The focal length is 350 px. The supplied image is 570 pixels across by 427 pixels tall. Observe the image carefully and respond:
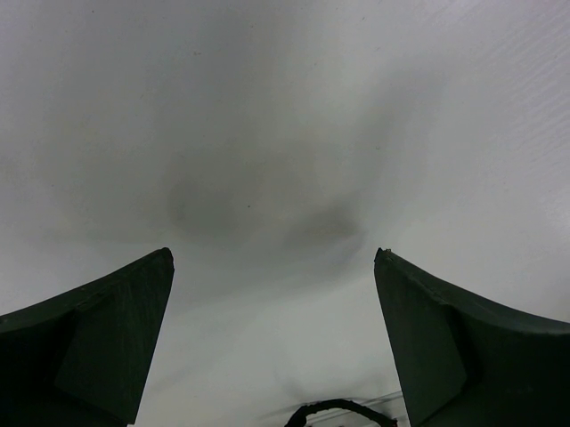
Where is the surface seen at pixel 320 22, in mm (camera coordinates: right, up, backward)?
(9, 54, -97)

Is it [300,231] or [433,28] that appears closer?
[433,28]

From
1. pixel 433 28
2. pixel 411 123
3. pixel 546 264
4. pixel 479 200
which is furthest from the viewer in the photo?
pixel 546 264

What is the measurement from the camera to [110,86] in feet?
0.354

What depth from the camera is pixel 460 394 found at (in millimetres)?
77

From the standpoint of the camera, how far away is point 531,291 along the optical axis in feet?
0.682

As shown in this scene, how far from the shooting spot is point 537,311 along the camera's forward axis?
227mm

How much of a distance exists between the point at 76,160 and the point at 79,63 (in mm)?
39

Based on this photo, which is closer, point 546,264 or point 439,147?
point 439,147

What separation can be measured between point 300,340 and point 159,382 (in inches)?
5.30

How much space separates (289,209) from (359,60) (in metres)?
0.066

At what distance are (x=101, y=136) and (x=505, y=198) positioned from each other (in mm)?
163

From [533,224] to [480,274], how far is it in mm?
41

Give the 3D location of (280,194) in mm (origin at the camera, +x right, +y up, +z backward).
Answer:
(-3, 8, -143)

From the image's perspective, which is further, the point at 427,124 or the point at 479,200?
the point at 479,200

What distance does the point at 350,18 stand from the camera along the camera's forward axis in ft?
0.317

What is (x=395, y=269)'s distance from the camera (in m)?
0.121

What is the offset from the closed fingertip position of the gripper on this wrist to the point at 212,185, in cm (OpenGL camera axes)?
(-2.3, 3.0, 1.1)

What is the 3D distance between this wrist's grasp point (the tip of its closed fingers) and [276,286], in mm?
48

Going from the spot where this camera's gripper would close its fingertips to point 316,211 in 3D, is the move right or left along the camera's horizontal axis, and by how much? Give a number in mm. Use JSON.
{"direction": "right", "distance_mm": 19}

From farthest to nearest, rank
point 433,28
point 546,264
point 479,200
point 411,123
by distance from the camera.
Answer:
point 546,264 > point 479,200 > point 411,123 > point 433,28

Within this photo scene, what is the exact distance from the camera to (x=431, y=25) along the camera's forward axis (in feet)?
0.324

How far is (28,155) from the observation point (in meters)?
0.124

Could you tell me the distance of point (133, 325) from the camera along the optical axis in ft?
0.364

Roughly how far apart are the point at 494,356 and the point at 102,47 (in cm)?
12.4

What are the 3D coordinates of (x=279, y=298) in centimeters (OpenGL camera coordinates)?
(-0.5, -4.9, -20.1)

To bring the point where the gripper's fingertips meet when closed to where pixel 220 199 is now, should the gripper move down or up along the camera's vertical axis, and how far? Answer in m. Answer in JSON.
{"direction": "up", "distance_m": 0.024}
